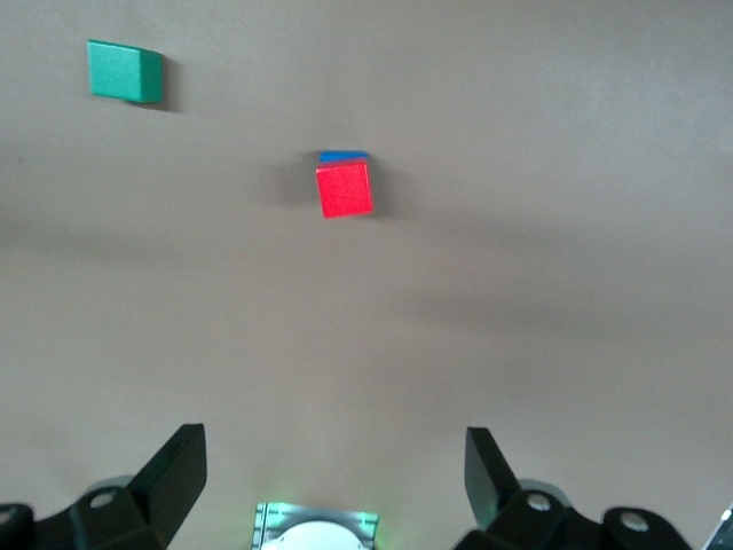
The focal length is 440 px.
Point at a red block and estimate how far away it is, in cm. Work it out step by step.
Pixel: (345, 188)
Endpoints: (340, 162), (347, 215)
Span in the image = sqrt((347 - 340)^2 + (215 - 162)^2) = 53 px
Physical span: about 5.2 cm
Distance from the camera = focal length * physical span / span in the image = 440 * 5.2 / 53 = 43.2 cm
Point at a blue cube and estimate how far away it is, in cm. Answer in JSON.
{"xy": [343, 155], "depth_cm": 46.8}
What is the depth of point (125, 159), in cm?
50.0
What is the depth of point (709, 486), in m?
0.71
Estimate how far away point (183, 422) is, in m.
0.63
